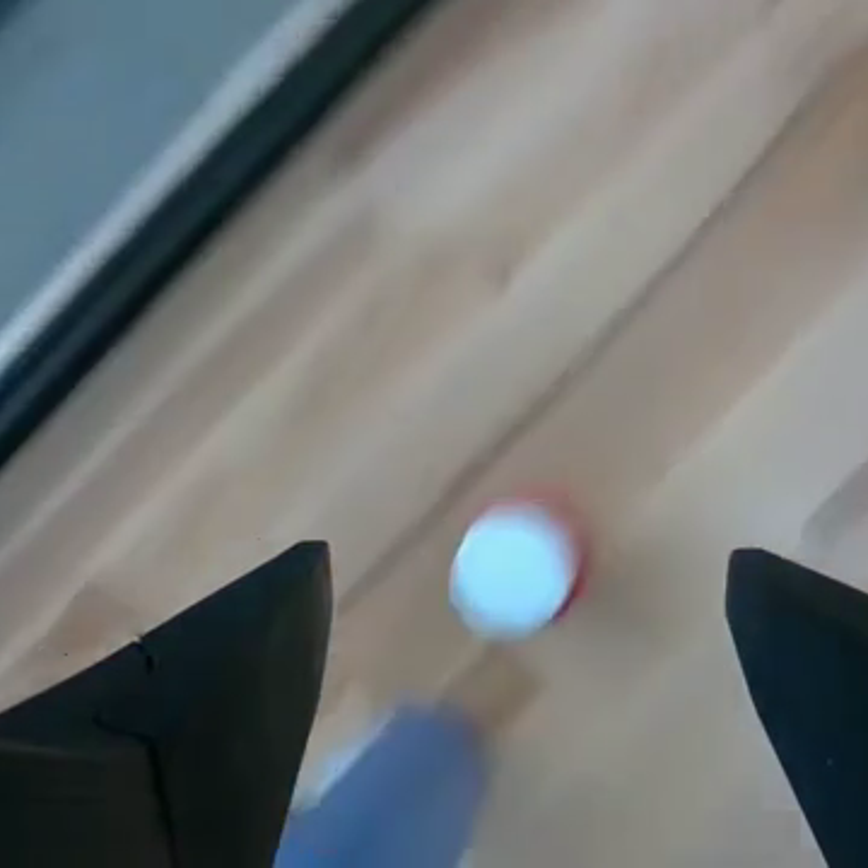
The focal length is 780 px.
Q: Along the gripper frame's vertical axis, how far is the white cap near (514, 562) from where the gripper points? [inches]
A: 1.3 in down
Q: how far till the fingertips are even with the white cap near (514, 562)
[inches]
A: around 2.5 in
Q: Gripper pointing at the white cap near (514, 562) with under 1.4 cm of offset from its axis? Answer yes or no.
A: no
